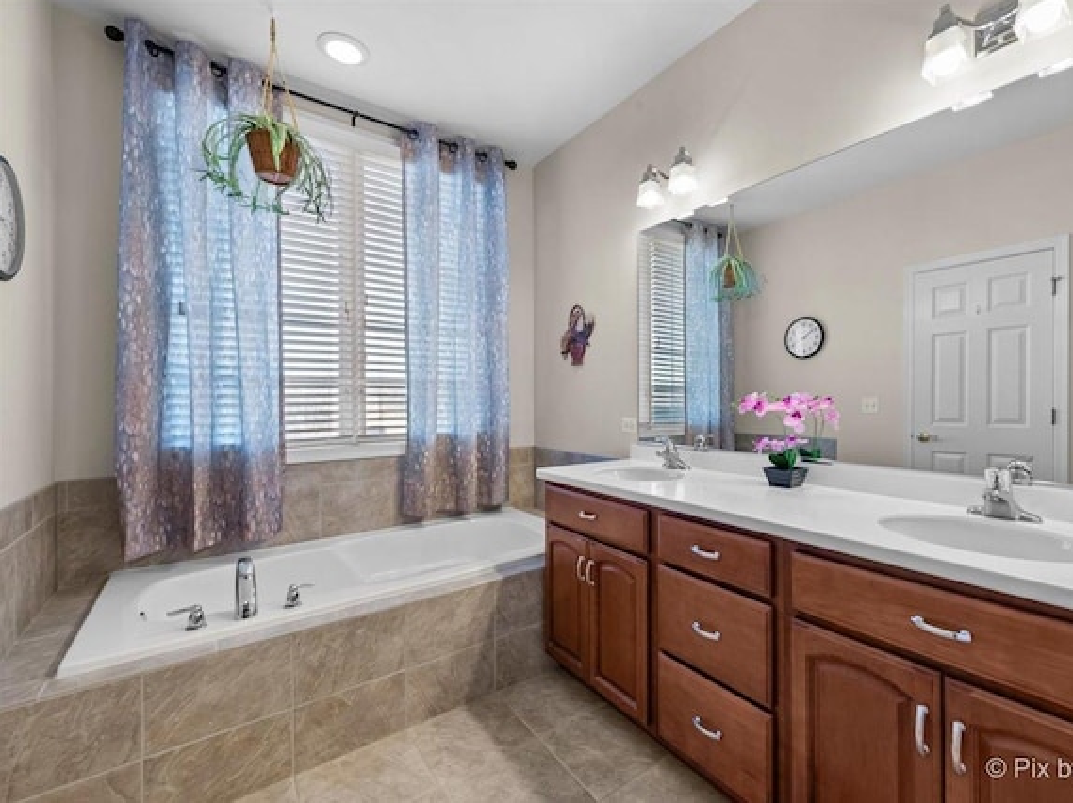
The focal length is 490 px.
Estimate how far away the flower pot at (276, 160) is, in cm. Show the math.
Endpoints: (269, 131), (269, 184)
Actual span ≈ 18.2 cm
Span in pixels = 184 - 131 = 53 px
Depth = focal length × actual span / span in pixels = 490 × 18.2 / 53 = 168.3 cm
